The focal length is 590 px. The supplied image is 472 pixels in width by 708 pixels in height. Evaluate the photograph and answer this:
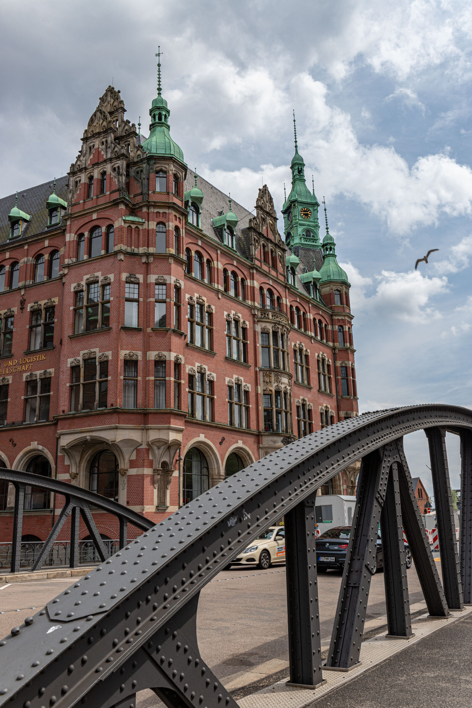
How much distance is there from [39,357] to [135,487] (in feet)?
30.2

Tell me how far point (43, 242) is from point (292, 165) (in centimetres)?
3419

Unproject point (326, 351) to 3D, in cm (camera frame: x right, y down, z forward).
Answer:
(672, -22, 4372)

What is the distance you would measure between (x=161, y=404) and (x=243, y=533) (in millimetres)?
22814

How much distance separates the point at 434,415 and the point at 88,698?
5599 millimetres

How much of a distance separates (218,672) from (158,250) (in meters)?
23.4

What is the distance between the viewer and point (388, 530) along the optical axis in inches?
217

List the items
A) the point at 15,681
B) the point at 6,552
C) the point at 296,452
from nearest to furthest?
the point at 15,681 → the point at 296,452 → the point at 6,552

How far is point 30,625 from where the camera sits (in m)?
2.40

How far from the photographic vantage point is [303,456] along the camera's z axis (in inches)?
157

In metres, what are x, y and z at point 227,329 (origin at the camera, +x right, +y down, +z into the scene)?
(-0.46, -1.35, 32.38)

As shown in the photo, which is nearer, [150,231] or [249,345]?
[150,231]

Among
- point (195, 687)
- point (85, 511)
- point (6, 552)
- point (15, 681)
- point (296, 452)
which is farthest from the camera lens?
point (6, 552)

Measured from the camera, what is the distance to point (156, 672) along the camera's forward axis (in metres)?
2.53

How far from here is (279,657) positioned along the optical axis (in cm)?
632

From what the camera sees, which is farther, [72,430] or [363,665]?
[72,430]

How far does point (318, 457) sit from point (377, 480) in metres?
1.24

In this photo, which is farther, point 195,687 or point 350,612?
point 350,612

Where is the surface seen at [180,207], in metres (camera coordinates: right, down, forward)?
(-2.64, -6.97, 27.98)

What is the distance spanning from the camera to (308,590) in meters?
4.05

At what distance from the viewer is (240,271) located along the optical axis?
34031 millimetres

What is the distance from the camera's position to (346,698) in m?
3.95

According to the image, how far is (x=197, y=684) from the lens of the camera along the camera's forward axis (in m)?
2.68
